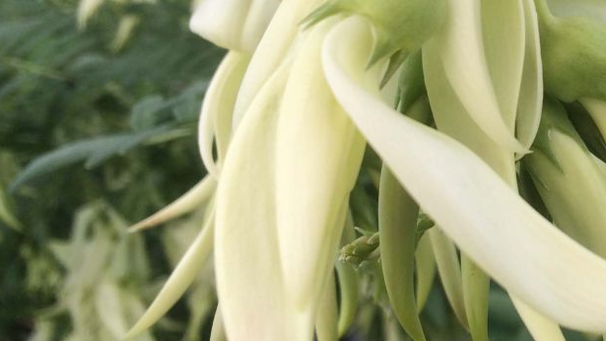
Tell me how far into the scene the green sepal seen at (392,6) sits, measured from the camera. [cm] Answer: Around 19.9 centimeters.
